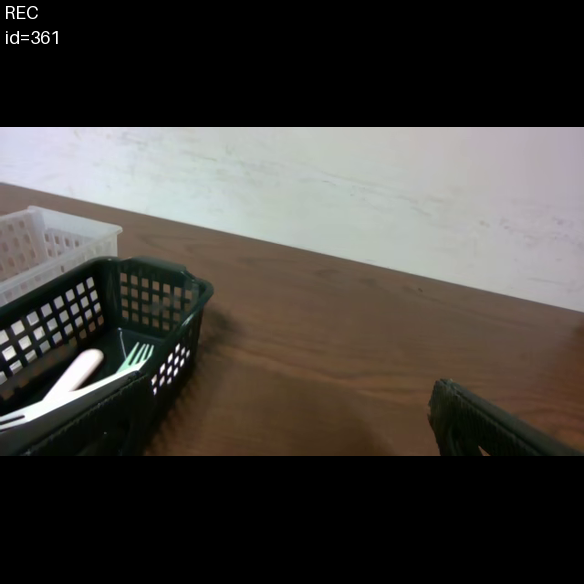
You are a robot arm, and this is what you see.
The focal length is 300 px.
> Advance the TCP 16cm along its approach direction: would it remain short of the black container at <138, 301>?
Yep.
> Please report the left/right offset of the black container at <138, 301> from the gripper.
Left: 16.2cm.
